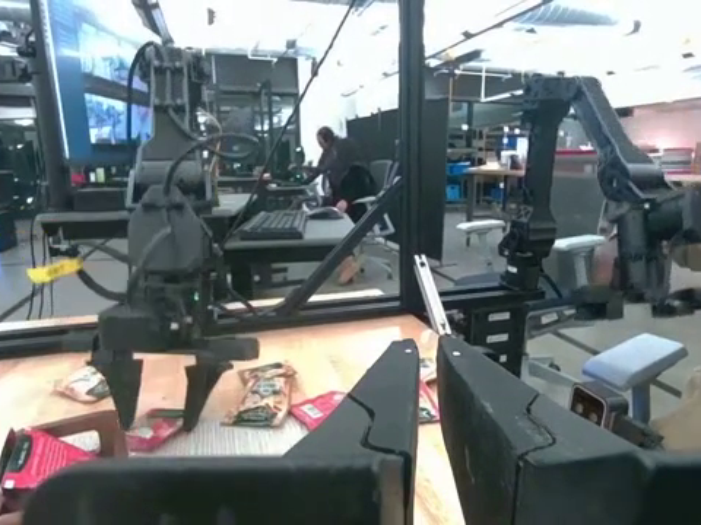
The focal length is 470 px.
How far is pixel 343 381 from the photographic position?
58.9 cm

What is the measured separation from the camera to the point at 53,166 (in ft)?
3.88

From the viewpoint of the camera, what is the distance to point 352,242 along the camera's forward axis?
0.80 metres

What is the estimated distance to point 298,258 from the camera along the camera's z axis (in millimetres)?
1224

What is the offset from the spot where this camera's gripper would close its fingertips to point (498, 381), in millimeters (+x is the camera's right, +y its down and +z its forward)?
(8, -1, -31)

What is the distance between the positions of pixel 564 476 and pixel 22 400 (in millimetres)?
664

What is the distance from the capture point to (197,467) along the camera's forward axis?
0.115ft

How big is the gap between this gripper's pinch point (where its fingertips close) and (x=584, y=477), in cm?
6.7

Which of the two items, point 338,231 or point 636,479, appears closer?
point 636,479

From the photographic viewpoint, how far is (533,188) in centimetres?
81.9

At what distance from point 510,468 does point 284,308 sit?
73.7cm

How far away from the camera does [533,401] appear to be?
6.9cm

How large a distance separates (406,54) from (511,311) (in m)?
0.50

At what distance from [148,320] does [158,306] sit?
0.02 metres

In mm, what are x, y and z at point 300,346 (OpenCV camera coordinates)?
(-73, 123, 700)

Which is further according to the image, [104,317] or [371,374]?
[104,317]

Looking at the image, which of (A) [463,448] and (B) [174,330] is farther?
(B) [174,330]

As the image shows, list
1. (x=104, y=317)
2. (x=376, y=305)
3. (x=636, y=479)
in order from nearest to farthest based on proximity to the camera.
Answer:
(x=636, y=479) → (x=104, y=317) → (x=376, y=305)

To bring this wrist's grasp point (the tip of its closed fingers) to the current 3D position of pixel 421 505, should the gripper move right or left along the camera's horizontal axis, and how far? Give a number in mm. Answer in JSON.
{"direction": "right", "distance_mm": 39}

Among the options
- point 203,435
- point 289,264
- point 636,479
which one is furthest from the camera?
point 289,264

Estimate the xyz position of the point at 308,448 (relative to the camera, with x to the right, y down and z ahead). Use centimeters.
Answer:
(-0.5, 2.3, 5.9)

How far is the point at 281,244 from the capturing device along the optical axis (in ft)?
3.98

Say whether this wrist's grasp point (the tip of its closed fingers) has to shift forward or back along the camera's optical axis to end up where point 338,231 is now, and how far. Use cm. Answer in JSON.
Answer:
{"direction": "forward", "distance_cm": 126.3}

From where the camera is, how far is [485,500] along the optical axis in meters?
0.07

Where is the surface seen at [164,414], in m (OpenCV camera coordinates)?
(-0.198, 0.163, 0.515)

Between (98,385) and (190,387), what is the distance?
0.606 ft
